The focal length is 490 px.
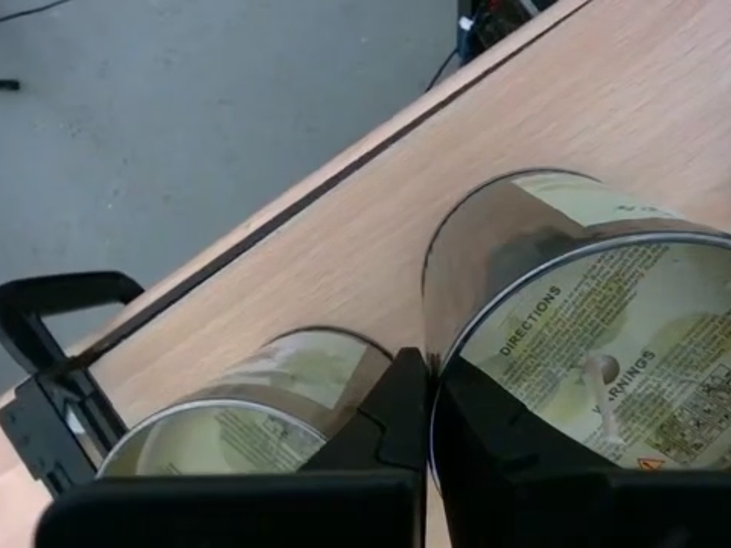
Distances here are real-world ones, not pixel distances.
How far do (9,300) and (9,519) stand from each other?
19.3 centimetres

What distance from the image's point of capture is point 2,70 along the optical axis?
4.181ft

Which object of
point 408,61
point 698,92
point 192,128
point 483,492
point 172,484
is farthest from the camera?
point 192,128

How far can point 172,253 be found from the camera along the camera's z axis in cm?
122.2

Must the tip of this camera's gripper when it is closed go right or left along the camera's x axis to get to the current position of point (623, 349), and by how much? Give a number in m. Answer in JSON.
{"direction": "right", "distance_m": 0.051}

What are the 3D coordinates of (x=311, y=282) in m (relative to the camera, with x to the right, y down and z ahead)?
(-0.020, 0.003, 0.188)

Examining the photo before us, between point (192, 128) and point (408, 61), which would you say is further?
point (192, 128)

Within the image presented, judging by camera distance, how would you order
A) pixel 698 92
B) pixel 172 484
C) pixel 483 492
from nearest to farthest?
1. pixel 172 484
2. pixel 483 492
3. pixel 698 92

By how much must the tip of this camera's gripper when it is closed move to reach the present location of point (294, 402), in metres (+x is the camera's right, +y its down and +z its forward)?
(-0.029, 0.011, 0.009)

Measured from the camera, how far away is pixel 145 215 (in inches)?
48.26

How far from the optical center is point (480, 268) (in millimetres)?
101

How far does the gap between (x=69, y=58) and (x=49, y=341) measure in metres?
1.18

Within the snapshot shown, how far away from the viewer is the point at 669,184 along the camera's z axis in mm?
163

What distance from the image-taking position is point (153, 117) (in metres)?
1.20

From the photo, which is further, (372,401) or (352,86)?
(352,86)

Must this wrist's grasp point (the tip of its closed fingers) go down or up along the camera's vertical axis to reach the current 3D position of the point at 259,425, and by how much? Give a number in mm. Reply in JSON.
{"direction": "down", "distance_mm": 19}

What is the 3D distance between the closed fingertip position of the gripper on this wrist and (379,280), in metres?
0.08

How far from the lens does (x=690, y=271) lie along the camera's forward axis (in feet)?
0.36

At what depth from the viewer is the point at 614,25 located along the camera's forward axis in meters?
0.16

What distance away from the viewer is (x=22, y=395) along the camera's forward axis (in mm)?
358

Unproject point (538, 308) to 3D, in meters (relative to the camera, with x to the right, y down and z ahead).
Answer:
(0.041, 0.008, 0.117)

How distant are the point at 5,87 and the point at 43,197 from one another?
0.965 ft

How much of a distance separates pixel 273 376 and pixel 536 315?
68 millimetres

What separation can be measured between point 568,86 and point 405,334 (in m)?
0.10

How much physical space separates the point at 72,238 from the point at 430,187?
1.35m

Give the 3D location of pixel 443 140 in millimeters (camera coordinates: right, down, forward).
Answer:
(28, -47, 175)
